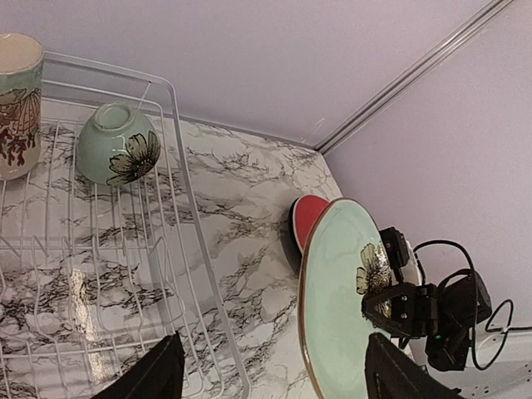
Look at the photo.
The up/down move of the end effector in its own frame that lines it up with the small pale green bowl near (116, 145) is 3.0 cm up.
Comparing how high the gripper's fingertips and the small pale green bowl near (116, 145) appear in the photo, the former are lower.
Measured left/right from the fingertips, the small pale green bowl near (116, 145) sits 17.9 cm left.
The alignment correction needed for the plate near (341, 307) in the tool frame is 6.3 cm right and 9.8 cm down.
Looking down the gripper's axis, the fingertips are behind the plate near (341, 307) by 11.7 cm.
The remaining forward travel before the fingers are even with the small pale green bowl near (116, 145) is 22.5 cm.
